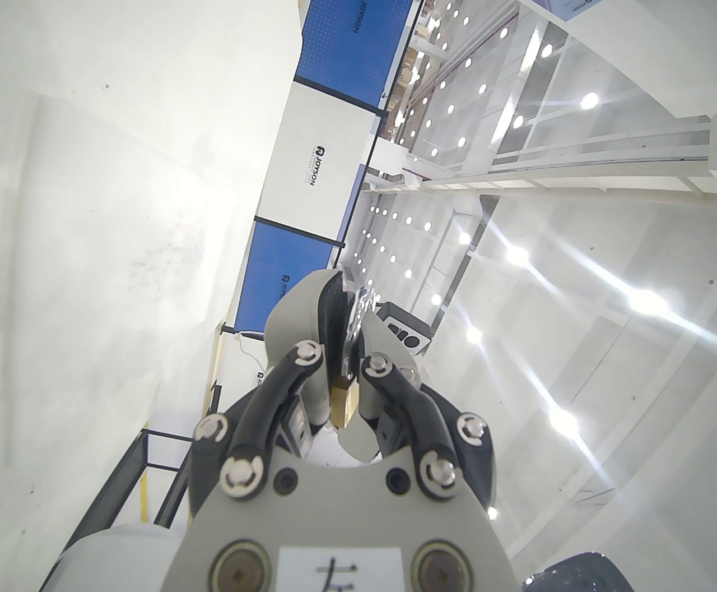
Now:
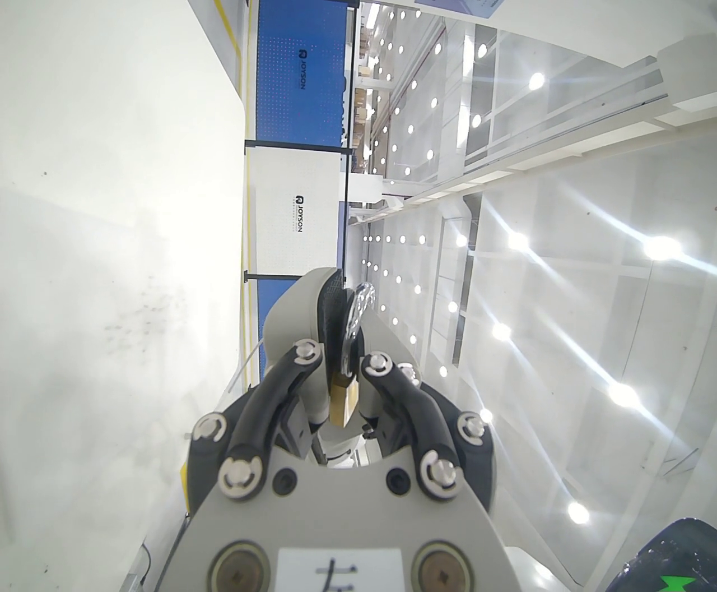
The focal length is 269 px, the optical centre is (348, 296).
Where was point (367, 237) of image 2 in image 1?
[374, 208]
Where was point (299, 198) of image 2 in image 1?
[320, 150]
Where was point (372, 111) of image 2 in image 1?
[417, 76]
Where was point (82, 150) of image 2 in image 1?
[149, 64]
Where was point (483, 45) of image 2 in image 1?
[549, 45]
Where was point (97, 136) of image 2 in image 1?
[166, 51]
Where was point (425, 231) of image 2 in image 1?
[432, 219]
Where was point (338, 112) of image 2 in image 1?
[384, 69]
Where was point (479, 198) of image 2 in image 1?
[495, 201]
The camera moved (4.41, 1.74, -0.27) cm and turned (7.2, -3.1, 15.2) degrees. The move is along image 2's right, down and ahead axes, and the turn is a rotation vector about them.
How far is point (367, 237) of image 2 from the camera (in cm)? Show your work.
In image 1: (374, 208)
Lens distortion: small
Without the rotation = (374, 208) rotated by (-7.2, 3.1, -15.2) degrees = (369, 238)
Disparity in x = 369 − 367 = 2 px, too small to triangulate
Estimated depth ≈ 651.0 cm
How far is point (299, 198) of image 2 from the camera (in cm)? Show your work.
In image 1: (320, 150)
Lens distortion: small
Without the rotation = (320, 150) rotated by (-7.2, 3.1, -15.2) degrees = (305, 201)
Disparity in x = 305 − 299 = 6 px, too small to triangulate
Estimated depth ≈ 286.3 cm
